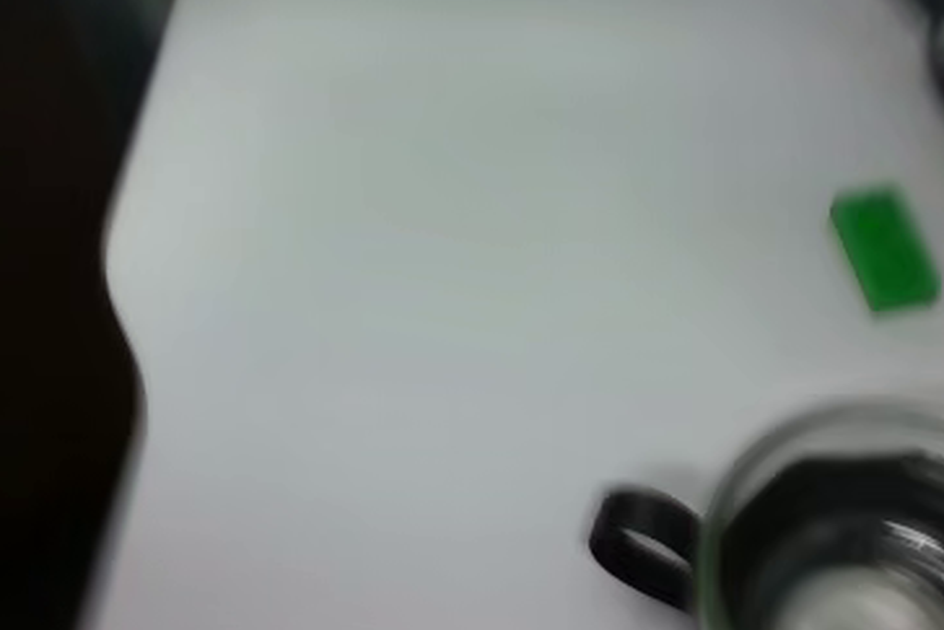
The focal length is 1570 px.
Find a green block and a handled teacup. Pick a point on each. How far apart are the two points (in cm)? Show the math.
Green block: pixel (883, 250), depth ≈ 40.1 cm
Handled teacup: pixel (883, 626), depth ≈ 34.4 cm
Offset across the image ≈ 8.2 cm
Depth offset = 40.1 - 34.4 = 5.7 cm
Distance = √(offset across the image² + depth offset²) = √(8.2² + 5.7²) = 10.0 cm
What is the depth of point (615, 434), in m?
0.380
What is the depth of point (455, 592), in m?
0.361
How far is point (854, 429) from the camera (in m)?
0.341
